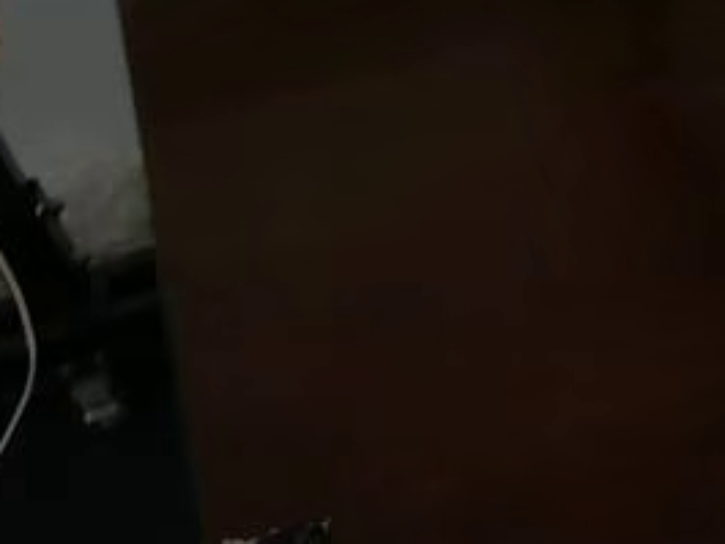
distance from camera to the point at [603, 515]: 8.3 inches
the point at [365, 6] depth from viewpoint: 17.1 inches
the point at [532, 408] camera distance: 9.4 inches
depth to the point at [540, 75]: 14.1 inches
